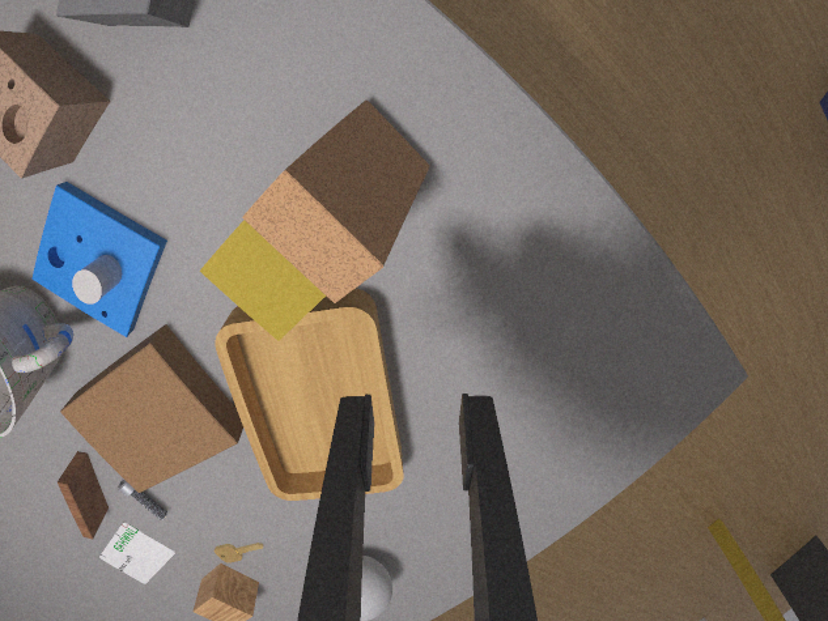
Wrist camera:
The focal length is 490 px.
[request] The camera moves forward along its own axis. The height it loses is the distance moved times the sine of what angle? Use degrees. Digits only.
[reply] 65
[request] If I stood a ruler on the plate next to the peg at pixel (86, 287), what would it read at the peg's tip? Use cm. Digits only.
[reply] 2.5
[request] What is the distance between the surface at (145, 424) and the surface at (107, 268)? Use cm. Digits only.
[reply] 10.2
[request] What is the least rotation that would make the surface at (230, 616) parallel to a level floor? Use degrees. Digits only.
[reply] 0
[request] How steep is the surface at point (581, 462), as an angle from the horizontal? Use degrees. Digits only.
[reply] 0
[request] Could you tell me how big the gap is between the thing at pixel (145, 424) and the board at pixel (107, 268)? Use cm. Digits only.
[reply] 0.9
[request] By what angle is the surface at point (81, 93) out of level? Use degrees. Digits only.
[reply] 90
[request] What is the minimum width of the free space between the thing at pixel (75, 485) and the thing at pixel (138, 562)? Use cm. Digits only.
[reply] 1.9
